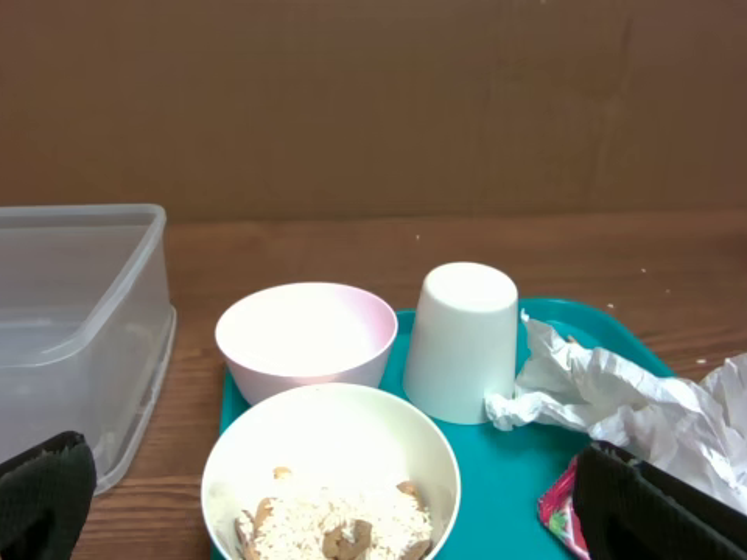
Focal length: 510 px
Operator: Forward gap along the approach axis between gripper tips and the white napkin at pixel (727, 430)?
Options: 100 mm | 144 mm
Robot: 100 mm
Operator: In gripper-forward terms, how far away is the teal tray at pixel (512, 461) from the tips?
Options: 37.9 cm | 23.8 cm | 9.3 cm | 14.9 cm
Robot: 14.9 cm
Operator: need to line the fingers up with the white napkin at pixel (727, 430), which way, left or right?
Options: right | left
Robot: right
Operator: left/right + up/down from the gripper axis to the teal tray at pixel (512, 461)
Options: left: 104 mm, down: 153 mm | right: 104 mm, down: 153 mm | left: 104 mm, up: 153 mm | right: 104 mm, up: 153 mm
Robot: right: 104 mm, down: 153 mm
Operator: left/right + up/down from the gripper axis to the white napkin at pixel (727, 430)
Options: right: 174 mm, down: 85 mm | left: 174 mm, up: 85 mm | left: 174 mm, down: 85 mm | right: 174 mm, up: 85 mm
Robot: right: 174 mm, down: 85 mm
